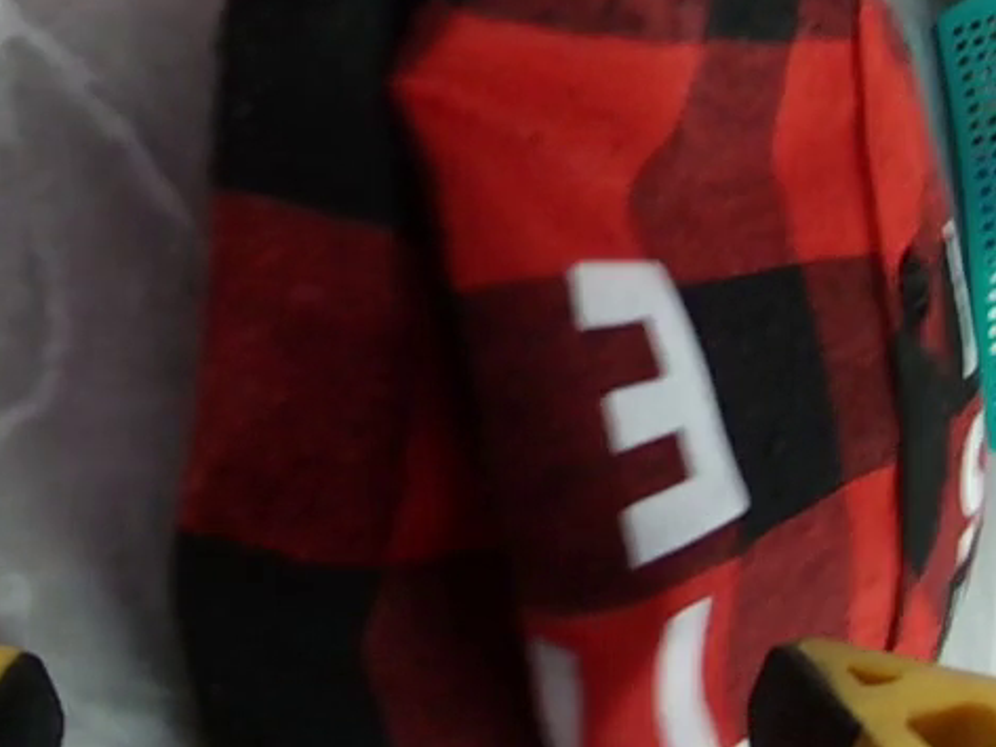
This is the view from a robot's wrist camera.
Getting the TCP in line with the cloth at (586,386) takes 0.7 inches right and 1.1 inches up.
The approach depth from the fingertips to the cloth at (586,386) is about 0.9 inches.
